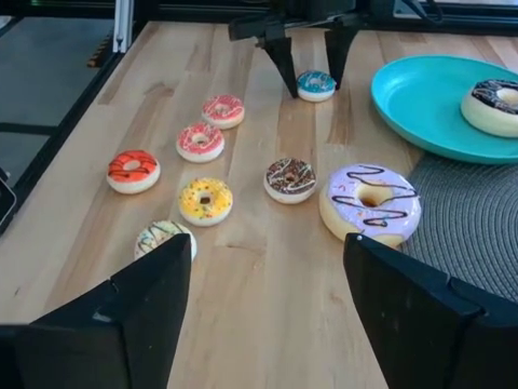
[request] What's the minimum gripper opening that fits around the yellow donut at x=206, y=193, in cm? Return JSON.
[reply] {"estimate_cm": 4.6}
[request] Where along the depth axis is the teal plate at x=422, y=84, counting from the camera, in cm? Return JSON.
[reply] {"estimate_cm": 44.4}
